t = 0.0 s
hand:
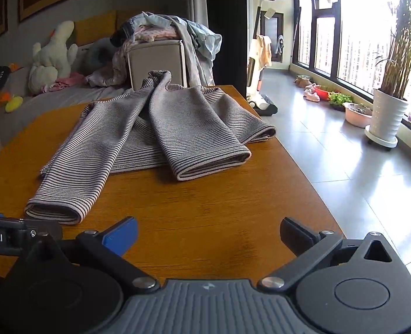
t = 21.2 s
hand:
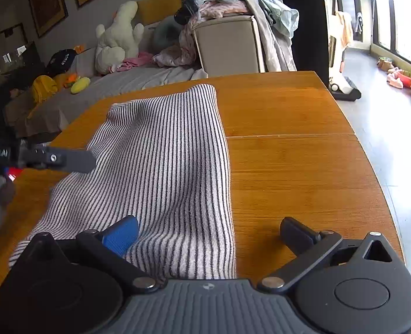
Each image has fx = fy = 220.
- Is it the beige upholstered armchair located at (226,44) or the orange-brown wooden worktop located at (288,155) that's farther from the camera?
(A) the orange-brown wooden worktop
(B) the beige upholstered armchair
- B
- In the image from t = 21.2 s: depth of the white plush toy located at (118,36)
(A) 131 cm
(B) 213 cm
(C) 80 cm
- A
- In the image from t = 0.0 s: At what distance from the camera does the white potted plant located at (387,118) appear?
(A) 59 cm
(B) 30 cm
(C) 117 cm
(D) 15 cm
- C
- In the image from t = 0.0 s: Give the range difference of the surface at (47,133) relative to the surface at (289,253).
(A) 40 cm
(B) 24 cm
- B
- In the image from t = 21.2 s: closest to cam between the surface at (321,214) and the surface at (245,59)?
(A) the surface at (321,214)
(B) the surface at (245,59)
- A
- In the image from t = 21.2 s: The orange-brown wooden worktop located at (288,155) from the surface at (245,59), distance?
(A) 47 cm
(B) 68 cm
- B
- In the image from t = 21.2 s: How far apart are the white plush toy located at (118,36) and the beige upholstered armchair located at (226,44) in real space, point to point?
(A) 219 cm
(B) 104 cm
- B
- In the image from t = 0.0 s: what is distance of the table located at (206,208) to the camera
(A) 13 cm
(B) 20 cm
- B
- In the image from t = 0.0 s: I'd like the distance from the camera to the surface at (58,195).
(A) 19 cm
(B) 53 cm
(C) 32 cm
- A
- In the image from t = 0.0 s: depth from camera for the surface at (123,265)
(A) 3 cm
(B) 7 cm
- B
